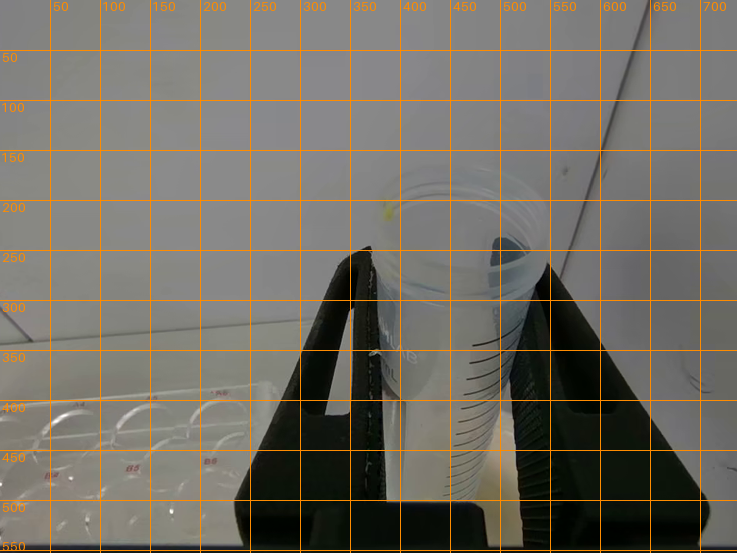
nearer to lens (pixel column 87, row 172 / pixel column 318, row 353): pixel column 318, row 353
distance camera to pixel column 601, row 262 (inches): 11.7
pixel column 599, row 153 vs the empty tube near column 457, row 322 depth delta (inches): 6.1
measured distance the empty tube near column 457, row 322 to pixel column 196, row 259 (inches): 9.8
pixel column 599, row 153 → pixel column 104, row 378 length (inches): 14.3
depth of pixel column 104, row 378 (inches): 14.3
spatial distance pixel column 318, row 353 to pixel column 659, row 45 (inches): 8.4
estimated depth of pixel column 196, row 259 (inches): 13.3
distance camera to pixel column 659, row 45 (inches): 8.7
